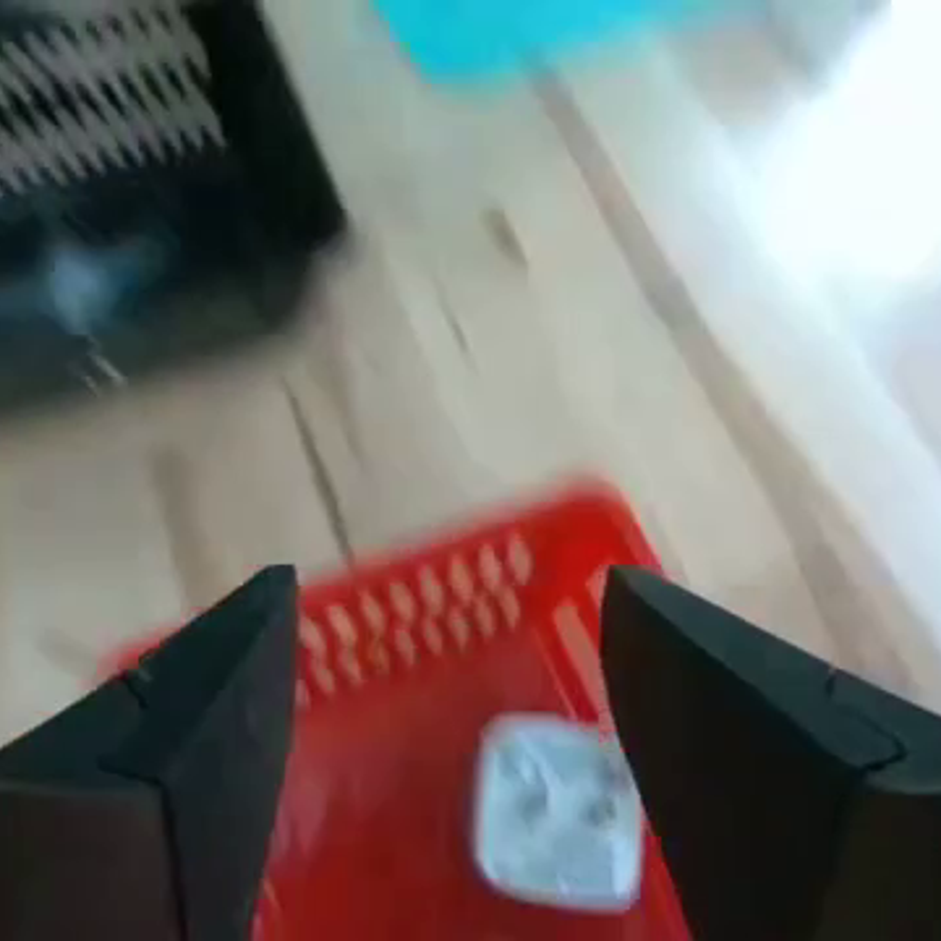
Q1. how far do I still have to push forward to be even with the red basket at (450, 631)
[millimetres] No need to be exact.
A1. About 86 mm.

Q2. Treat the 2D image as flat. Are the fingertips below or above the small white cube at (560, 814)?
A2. Above.

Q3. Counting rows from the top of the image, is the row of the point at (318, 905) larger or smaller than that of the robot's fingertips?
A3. Larger.

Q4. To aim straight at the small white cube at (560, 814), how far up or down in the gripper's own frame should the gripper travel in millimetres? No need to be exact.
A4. 70 mm down.

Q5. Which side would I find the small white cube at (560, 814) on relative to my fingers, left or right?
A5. Right.

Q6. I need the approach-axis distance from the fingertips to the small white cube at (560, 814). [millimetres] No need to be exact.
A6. About 39 mm.

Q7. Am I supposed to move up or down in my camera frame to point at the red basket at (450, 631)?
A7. Down.

